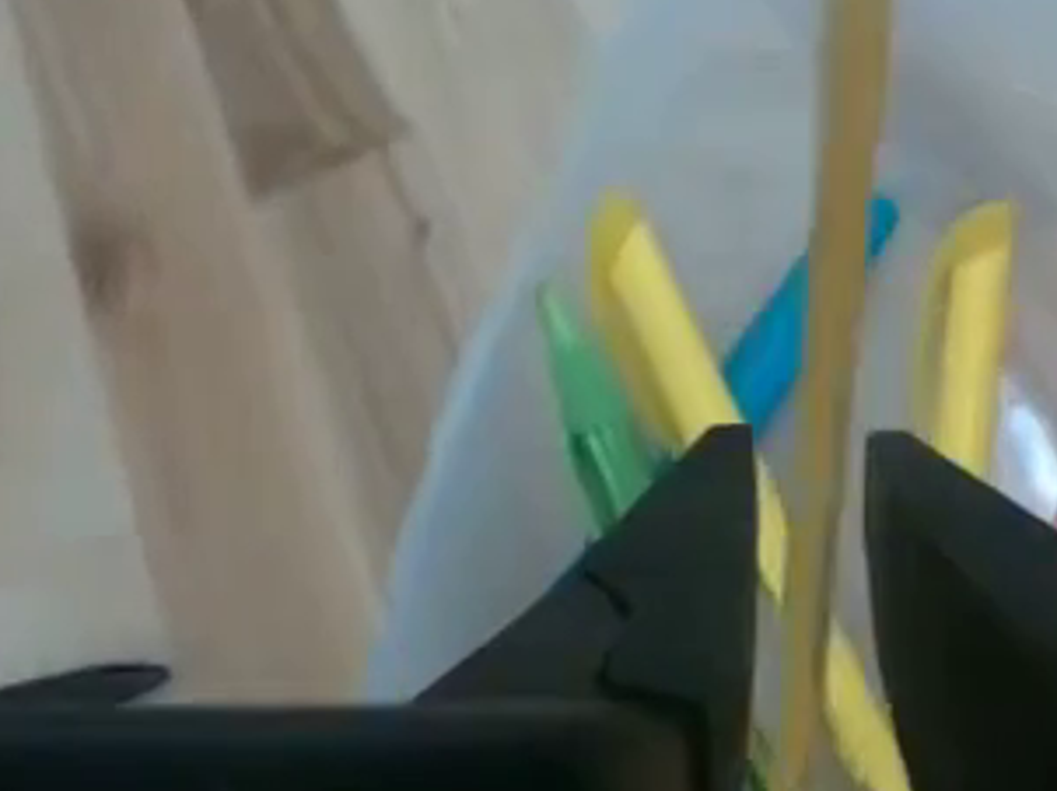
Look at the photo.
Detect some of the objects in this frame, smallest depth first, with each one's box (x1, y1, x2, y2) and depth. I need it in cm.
blue marker: [724, 196, 900, 434], 22.2 cm
yellow highlighter: [914, 200, 1015, 480], 22.2 cm

